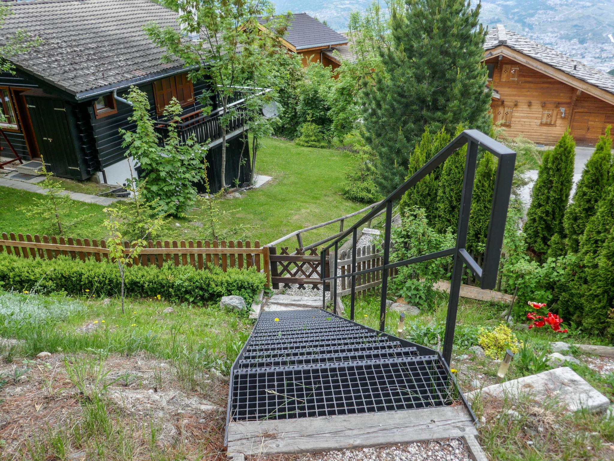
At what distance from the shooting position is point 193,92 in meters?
17.2

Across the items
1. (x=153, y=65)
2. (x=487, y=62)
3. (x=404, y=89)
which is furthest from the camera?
(x=487, y=62)

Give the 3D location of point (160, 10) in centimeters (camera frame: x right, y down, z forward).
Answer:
(-678, -1020, 1919)

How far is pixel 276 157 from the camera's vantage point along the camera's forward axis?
20.6 metres

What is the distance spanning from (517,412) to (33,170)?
48.2 ft

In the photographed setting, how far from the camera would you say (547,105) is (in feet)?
62.5

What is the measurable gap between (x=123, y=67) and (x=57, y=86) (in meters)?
2.75

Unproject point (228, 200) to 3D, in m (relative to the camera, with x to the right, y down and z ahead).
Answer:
(-2.91, -1.12, 15.29)

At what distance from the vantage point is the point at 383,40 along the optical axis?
886 inches

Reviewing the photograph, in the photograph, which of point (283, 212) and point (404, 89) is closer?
point (404, 89)

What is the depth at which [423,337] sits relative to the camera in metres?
3.66

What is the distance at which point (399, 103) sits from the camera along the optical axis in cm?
1160

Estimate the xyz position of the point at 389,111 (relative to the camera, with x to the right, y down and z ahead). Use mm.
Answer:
(2339, -3379, 11773)

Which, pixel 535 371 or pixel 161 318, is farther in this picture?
pixel 161 318

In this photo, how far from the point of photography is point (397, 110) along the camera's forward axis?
11703 mm

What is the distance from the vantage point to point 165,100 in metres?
15.4

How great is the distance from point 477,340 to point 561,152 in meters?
3.95

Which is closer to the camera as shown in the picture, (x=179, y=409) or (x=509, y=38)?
(x=179, y=409)

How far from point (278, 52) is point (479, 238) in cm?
1242

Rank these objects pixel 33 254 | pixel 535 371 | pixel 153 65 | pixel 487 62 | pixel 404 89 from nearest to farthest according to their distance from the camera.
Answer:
pixel 535 371
pixel 33 254
pixel 404 89
pixel 153 65
pixel 487 62

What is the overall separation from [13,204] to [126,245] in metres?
5.44

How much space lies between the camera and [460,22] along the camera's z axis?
10.3 m

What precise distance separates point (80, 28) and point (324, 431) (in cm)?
1637
